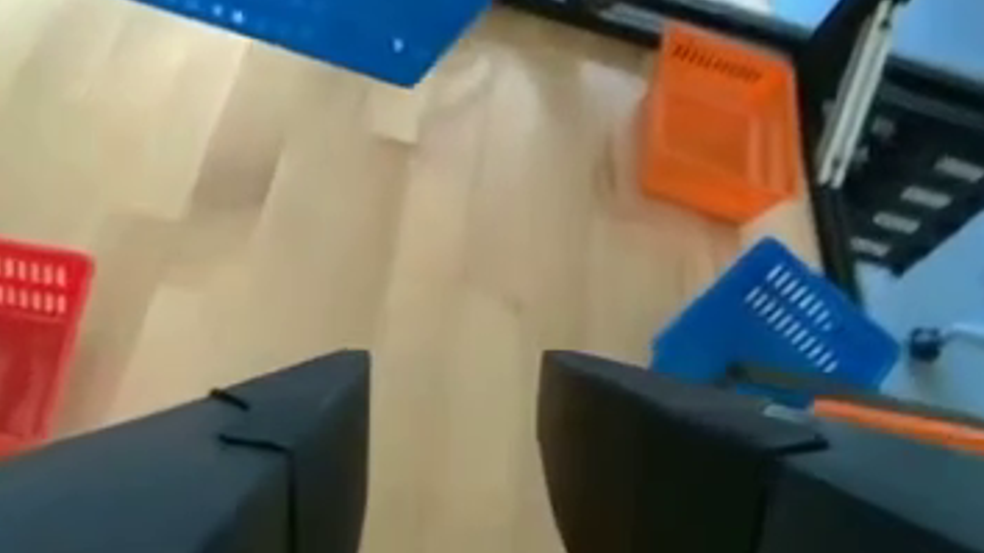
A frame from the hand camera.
Q1. A vertical line starts at the photo's centre and slides sideways. To reach a side edge without ever crossing the orange basket at (718, 134), which way should it slide, right or left? Answer in JSON.
A1. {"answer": "left"}

Q2. If the camera pans left, does the orange basket at (718, 134) leave the frame later or earlier than whatever is at the centre right now? Answer in JSON.
A2. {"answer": "earlier"}

